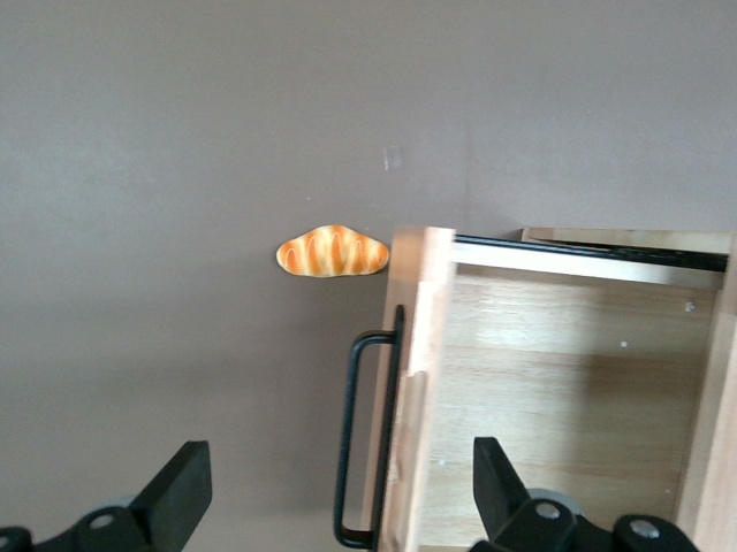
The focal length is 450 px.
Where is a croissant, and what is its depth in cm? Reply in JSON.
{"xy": [332, 250], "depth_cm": 53.0}
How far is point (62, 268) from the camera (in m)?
0.541
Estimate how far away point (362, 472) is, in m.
0.609
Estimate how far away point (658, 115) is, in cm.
58.3
